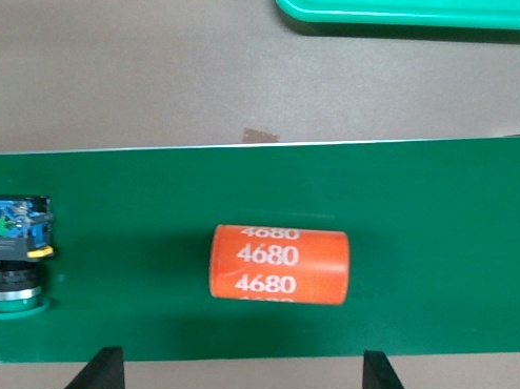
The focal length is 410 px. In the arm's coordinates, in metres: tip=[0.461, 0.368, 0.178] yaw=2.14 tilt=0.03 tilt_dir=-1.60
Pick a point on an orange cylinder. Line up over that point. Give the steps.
Orange cylinder: pixel (278, 263)
Going straight down, the gripper lands at: (257, 303)
Offset right in the image ~ 0.012 m
Offset up in the image ~ 0.026 m
Image right, in the arm's axes = (cos(yaw), sin(yaw)) = (cos(2.14), sin(2.14)) = (-0.539, 0.842)
Image up, in the arm's axes = (-sin(yaw), cos(yaw)) = (-0.842, -0.539)
Move = offset right * image right + offset up * image up = 0.012 * (-0.539, 0.842) + 0.026 * (-0.842, -0.539) = (-0.028, -0.004) m
New position = tip + move = (0.461, 0.368) + (-0.028, -0.004) = (0.433, 0.364) m
Distance to move = sqrt((-0.028)**2 + (-0.004)**2) = 0.028 m
Lined up before moving (within 0.02 m)? 0.028 >= 0.02, so no
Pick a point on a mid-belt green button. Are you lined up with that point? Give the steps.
Mid-belt green button: pixel (5, 247)
Going straight down, the gripper lands at: (257, 303)
Offset right in the image ~ -0.161 m
Offset up in the image ~ 0.030 m
Image right, in the arm's axes = (cos(yaw), sin(yaw)) = (cos(2.14), sin(2.14)) = (-0.539, 0.842)
Image up, in the arm's axes = (-sin(yaw), cos(yaw)) = (-0.842, -0.539)
Move = offset right * image right + offset up * image up = -0.161 * (-0.539, 0.842) + 0.030 * (-0.842, -0.539) = (0.062, -0.152) m
New position = tip + move = (0.461, 0.368) + (0.062, -0.152) = (0.523, 0.216) m
Distance to move = sqrt(0.062**2 + (-0.152)**2) = 0.164 m
Lined up (within 0.02 m)? 0.164 >= 0.02, so no
